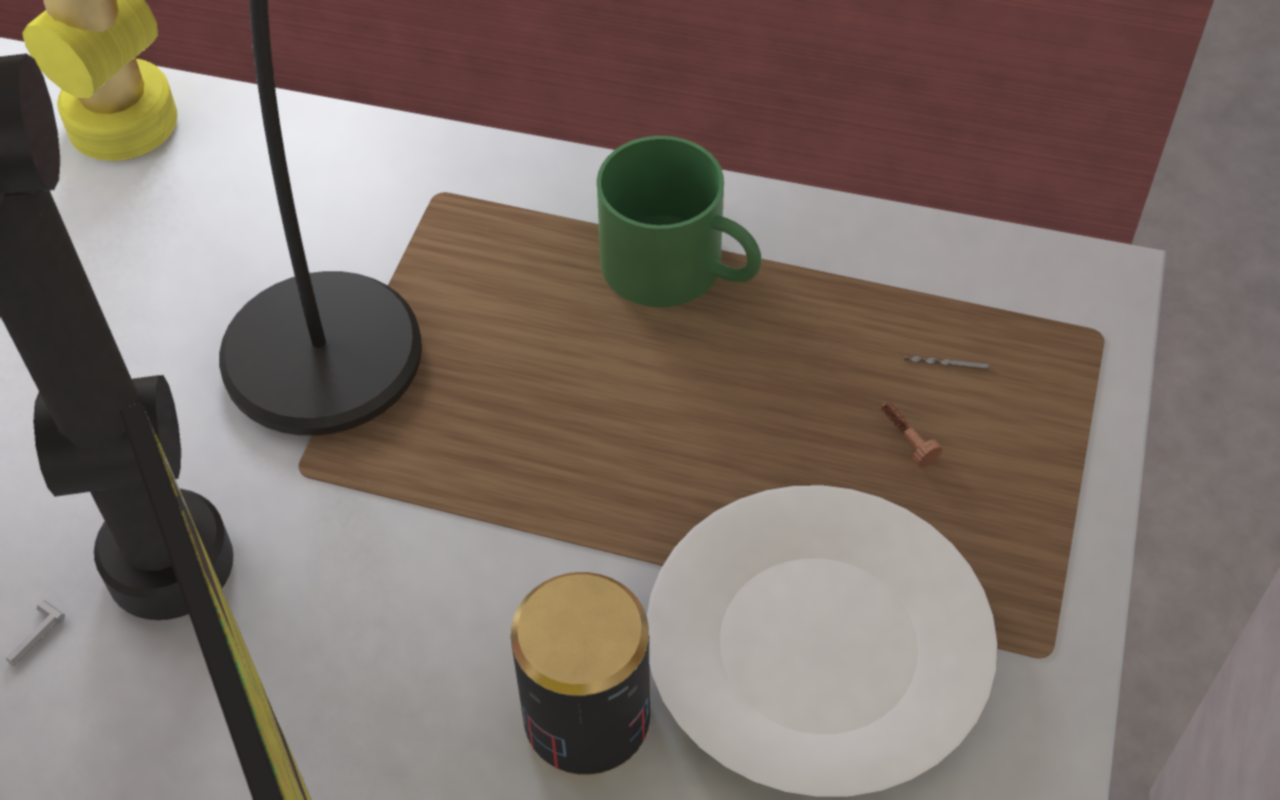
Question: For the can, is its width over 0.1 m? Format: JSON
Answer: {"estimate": false}

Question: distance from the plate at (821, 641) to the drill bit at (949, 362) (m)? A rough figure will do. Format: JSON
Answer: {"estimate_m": 0.23}

